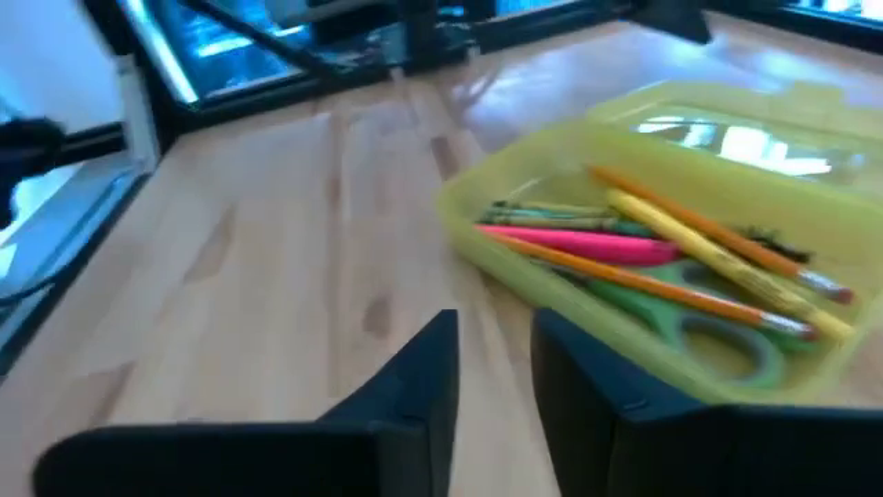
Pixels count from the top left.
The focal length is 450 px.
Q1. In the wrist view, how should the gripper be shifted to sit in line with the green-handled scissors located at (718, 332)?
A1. 118 mm to the right; 55 mm down

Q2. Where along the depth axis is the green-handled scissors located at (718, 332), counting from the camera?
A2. about 214 mm

